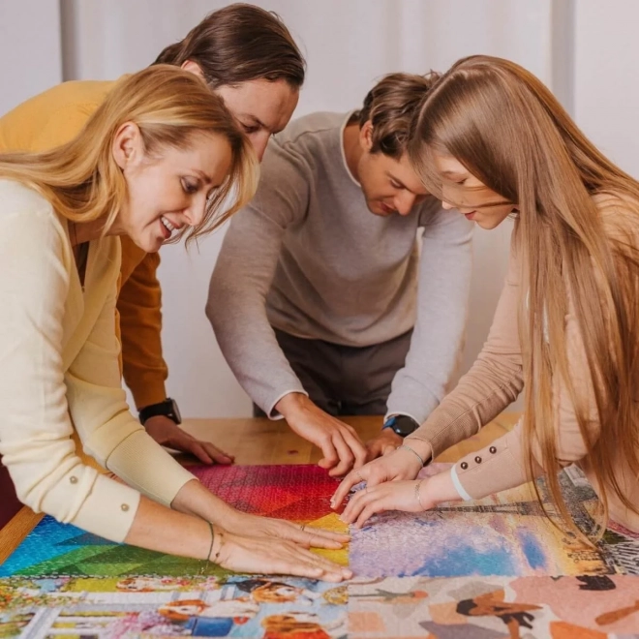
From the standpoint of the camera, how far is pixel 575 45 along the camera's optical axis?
2426mm

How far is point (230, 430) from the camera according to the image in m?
1.92

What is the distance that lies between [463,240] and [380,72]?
1.02 meters

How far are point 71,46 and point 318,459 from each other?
5.53 ft

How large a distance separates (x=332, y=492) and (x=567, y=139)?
669 mm

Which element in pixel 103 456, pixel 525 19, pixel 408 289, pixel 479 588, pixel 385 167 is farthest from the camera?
pixel 525 19

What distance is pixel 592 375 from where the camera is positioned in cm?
117

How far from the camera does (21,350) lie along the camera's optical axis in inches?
42.4

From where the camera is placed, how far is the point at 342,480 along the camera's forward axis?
1.55 metres

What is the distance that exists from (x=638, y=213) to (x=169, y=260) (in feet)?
6.09

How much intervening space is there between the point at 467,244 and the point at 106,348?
80 centimetres

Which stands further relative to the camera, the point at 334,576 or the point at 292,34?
the point at 292,34

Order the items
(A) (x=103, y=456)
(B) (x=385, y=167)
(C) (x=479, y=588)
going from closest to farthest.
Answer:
(C) (x=479, y=588) → (A) (x=103, y=456) → (B) (x=385, y=167)

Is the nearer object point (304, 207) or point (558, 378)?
point (558, 378)

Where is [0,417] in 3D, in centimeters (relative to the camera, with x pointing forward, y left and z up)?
(110, 39, -12)

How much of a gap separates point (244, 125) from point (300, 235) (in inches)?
18.6

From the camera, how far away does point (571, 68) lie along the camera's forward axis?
251cm

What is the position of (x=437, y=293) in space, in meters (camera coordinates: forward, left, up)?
(1.84, -0.24, 0.05)

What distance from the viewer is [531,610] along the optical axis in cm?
104

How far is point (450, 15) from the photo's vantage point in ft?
8.65

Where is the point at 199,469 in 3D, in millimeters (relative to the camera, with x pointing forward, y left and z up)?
(1647, 218, -272)

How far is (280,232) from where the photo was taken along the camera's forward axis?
5.81 ft

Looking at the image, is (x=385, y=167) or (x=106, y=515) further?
(x=385, y=167)
